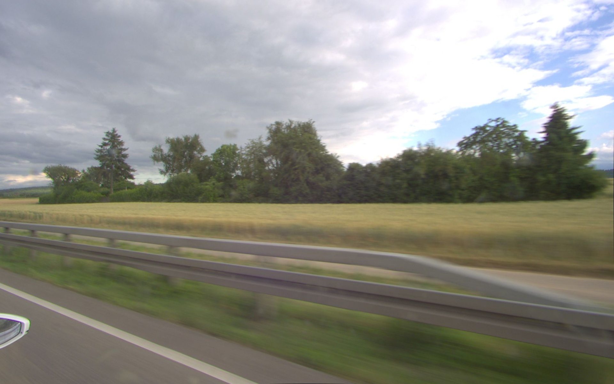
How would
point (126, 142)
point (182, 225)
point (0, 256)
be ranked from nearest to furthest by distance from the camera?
point (0, 256) → point (182, 225) → point (126, 142)

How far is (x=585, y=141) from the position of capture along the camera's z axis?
3019 centimetres

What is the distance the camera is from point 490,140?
4545 cm

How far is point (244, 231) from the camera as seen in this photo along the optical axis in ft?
57.5

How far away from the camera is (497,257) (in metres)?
10.3

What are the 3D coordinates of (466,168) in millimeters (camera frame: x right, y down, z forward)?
(15910, -2822, 31444)

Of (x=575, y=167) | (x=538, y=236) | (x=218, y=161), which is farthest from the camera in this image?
(x=218, y=161)

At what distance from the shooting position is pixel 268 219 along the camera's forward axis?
18701 millimetres

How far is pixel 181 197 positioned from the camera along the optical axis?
5531 cm

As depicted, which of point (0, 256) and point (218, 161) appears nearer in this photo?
point (0, 256)

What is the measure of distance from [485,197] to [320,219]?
22.3 m

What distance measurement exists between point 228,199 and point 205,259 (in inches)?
1488

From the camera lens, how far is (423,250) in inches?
462

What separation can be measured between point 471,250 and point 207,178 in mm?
54432

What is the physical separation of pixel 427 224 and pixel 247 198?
35744mm

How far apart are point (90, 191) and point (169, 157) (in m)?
19.1

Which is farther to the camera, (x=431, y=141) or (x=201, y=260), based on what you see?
(x=431, y=141)

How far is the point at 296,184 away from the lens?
143ft

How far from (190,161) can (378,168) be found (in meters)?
53.2

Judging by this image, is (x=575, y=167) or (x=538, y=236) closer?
(x=538, y=236)

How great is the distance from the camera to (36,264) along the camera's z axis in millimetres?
7584

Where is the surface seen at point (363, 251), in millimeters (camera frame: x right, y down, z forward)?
(2197, 2020, 12361)

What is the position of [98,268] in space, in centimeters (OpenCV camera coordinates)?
(-455, 147, 683)
